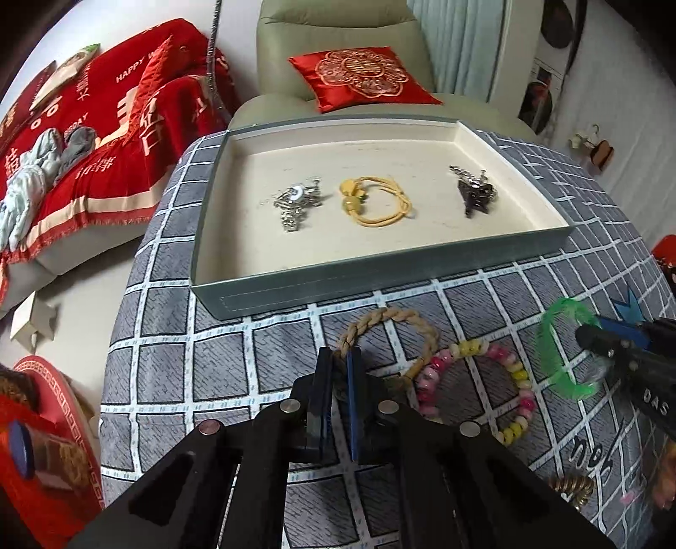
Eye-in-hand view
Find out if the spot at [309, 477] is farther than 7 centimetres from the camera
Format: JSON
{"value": true}
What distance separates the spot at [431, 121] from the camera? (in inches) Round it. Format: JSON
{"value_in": 10}
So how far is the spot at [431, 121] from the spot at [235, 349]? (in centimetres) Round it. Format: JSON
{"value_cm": 33}
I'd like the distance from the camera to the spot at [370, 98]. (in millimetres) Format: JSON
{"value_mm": 625}
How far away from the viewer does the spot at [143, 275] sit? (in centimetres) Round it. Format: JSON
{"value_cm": 15}
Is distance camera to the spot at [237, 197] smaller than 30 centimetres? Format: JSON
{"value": true}
